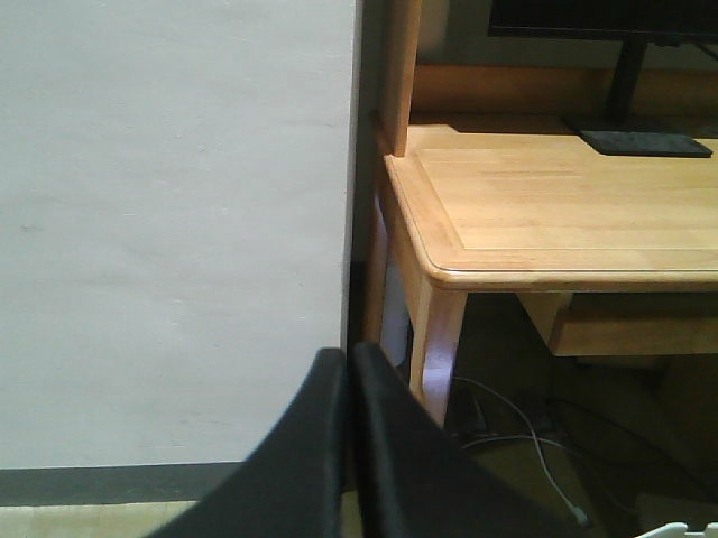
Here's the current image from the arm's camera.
farther from camera (pixel [85, 377] vs pixel [281, 471]): pixel [85, 377]
measured depth of pixel [445, 20]: 966 millimeters
depth reading for pixel [74, 438]: 1011 millimeters
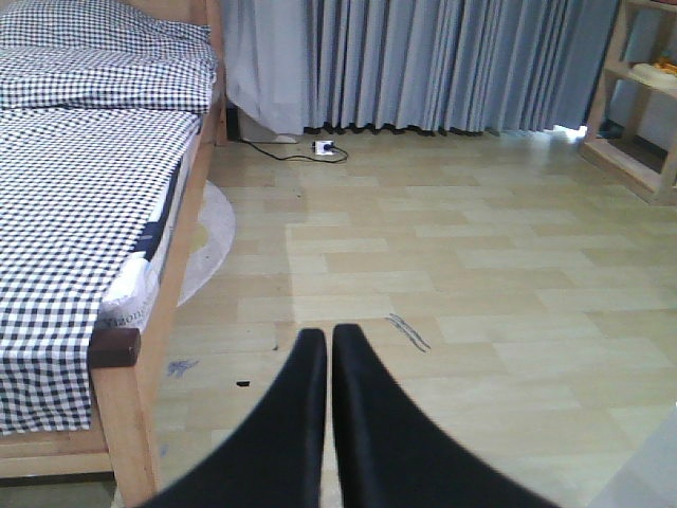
farther from camera (pixel [630, 241] vs pixel [511, 311]): pixel [630, 241]
measured depth of pixel [208, 41]: 2525 millimeters
depth reading for pixel [29, 384]: 800 millimeters
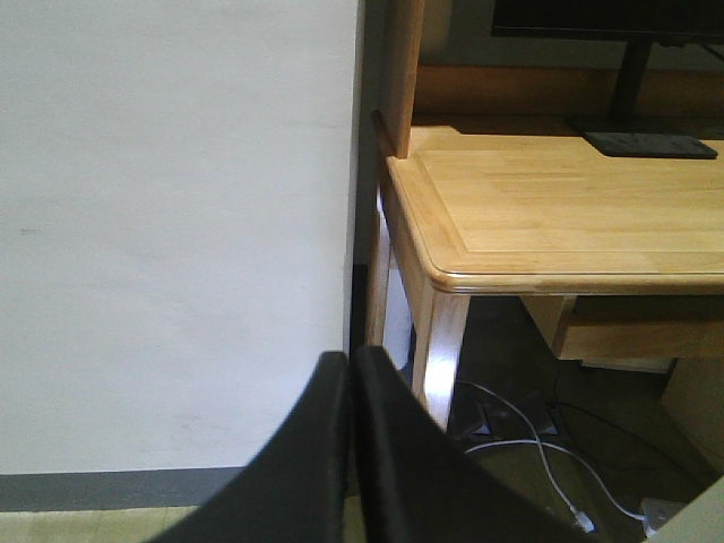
farther from camera (pixel [543, 370] vs pixel [148, 415]): pixel [543, 370]
measured depth of pixel [97, 248]: 809 millimeters
depth reading for pixel [25, 498]: 1071 millimeters
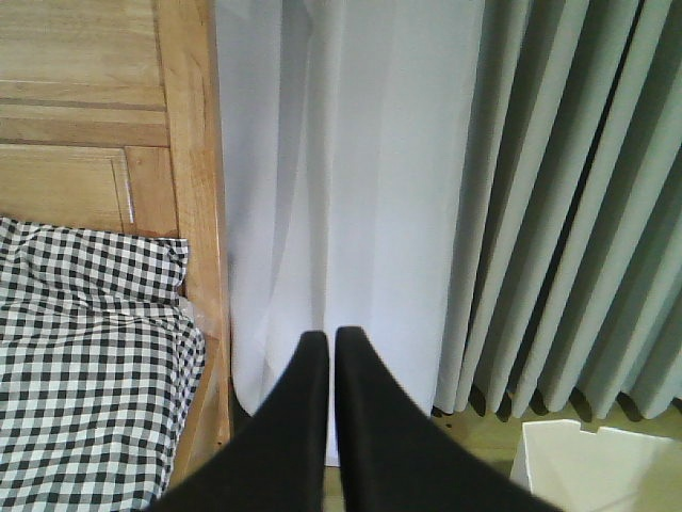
farther from camera (pixel [628, 393] vs pixel [400, 110]): pixel [628, 393]
measured depth of pixel [350, 374]: 94 millimeters
depth reading for pixel [276, 203]: 927 millimeters
